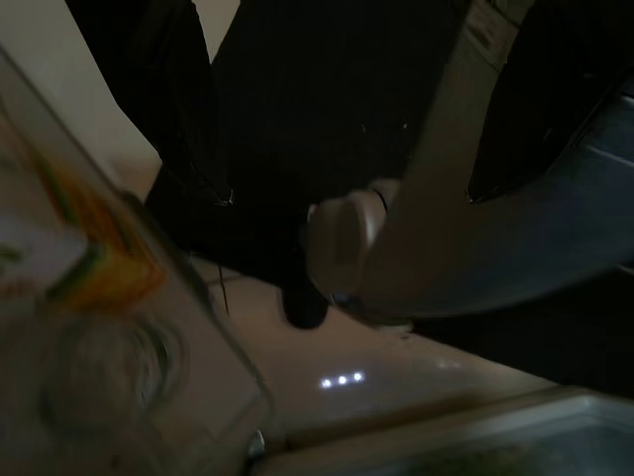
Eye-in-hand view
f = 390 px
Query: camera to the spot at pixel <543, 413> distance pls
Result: 56.0 centimetres
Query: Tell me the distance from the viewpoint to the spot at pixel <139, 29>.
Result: 6.4 centimetres
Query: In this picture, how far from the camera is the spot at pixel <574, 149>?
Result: 8.8 centimetres
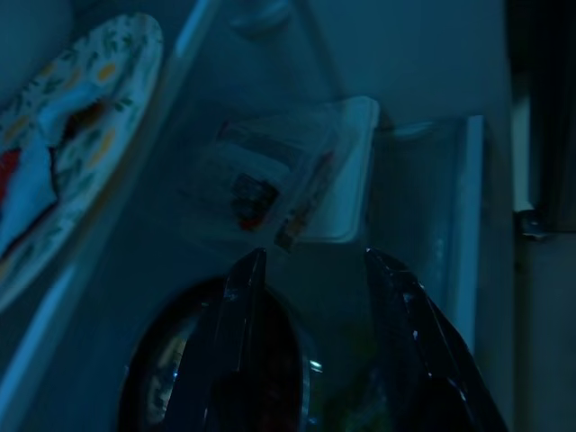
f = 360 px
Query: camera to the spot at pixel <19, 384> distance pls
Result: 12.4 centimetres
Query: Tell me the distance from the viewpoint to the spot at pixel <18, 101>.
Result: 27.0 centimetres
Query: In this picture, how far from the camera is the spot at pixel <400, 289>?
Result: 8.6 centimetres
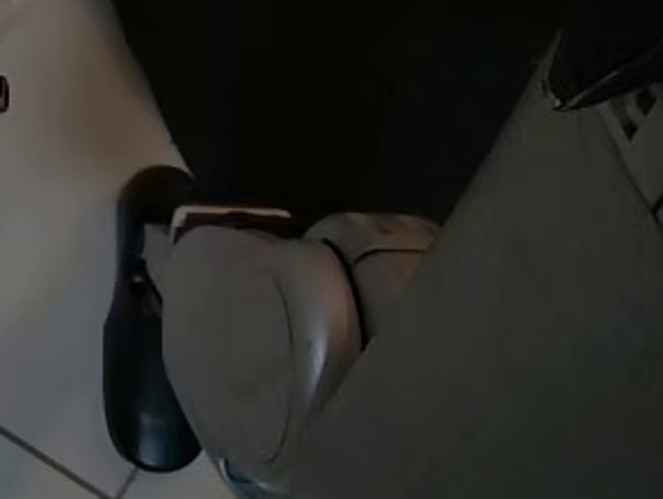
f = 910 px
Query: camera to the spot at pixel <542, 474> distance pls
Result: 19.5 centimetres
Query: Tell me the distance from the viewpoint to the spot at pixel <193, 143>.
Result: 63.7 centimetres
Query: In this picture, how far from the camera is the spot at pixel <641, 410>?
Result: 17.0 centimetres
